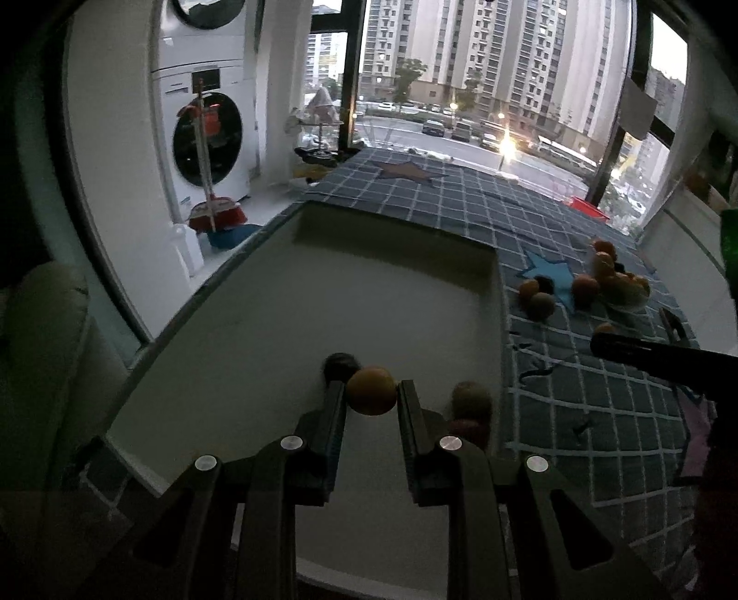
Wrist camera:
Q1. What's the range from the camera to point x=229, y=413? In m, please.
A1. 0.151 meters

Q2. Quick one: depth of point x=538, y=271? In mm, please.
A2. 304 millimeters

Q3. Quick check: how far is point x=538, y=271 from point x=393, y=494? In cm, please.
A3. 30.0 centimeters

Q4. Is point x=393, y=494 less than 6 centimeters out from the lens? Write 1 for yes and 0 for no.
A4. 0

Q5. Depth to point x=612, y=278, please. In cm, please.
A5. 26.3 centimeters

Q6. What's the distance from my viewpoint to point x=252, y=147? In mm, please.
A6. 1493 millimeters

